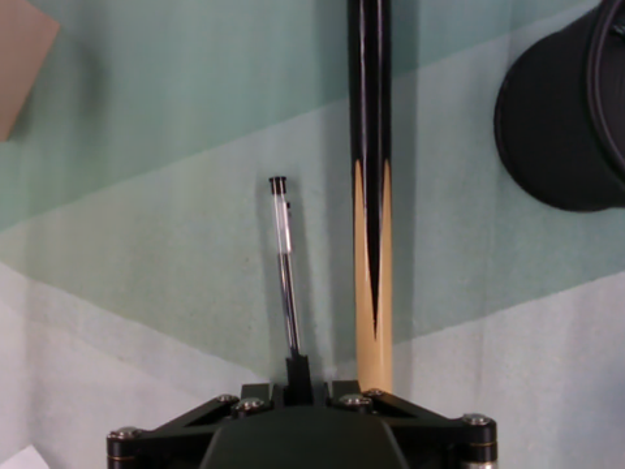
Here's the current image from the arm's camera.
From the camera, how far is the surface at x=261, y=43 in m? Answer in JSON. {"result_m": 0.27}
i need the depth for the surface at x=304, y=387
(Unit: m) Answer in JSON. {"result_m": 0.27}
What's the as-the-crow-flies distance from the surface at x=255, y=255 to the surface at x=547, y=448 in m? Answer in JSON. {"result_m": 0.17}
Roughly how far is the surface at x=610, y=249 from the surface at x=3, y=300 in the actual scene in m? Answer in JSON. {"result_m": 0.28}
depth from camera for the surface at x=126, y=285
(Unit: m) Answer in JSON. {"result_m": 0.27}
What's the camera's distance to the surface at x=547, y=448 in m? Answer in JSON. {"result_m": 0.28}
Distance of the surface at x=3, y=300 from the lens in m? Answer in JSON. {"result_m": 0.27}
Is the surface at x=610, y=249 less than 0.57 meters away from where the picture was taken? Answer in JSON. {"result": true}
